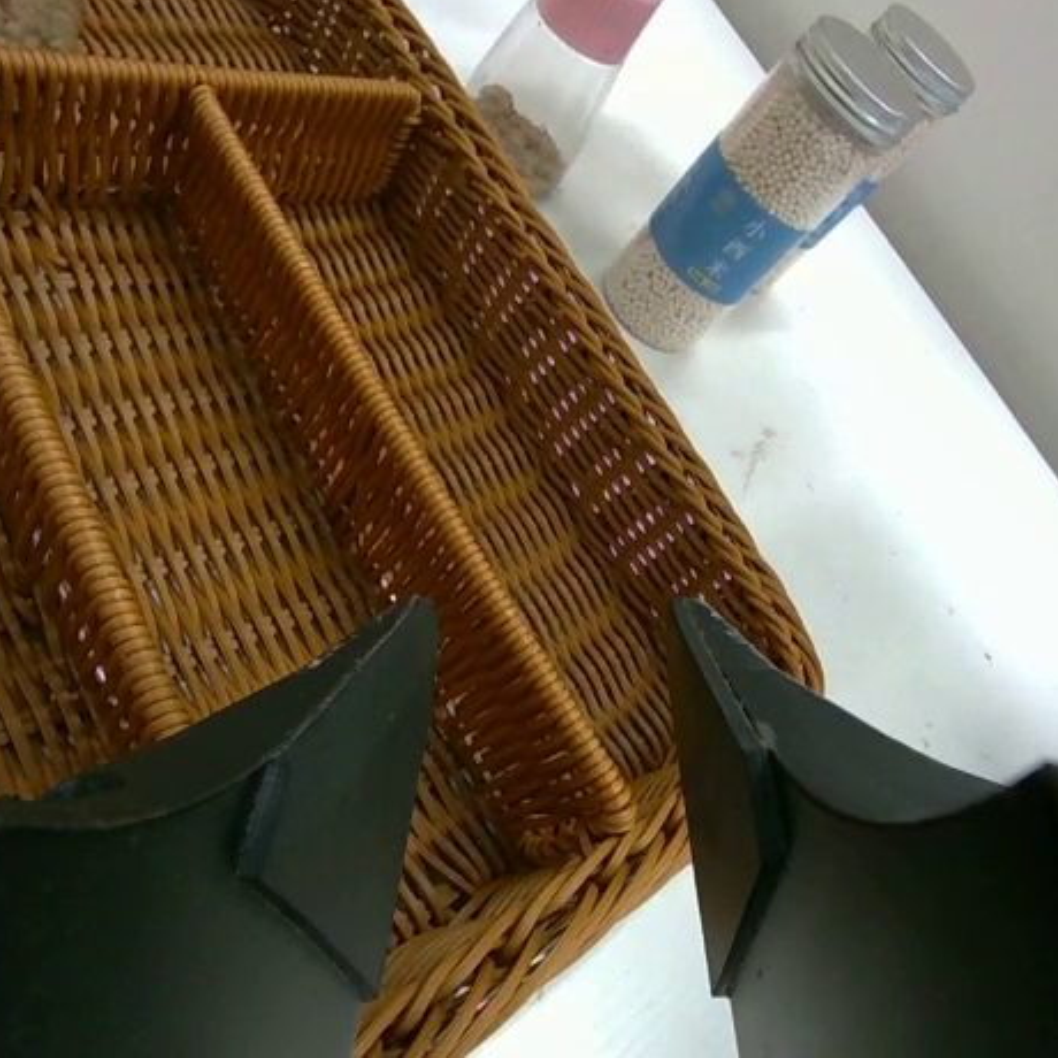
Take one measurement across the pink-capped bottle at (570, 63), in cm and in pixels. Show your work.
Physical size ≈ 5.2 cm
Edges: (509, 24), (609, 89)
Size in pixels = √((609 − 509)² + (89 − 24)²) = 119 px
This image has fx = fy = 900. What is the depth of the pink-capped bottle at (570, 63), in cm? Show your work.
Distance = focal length × physical size / size in pixels = 900 × 5.2 / 119 = 39.3 cm
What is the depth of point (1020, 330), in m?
0.676
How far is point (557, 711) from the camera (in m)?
0.226
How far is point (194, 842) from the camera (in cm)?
6.2
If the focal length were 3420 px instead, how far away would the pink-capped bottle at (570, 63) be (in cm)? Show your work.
Distance = focal length × physical size / size in pixels = 3420 × 5.2 / 119 = 149.4 cm
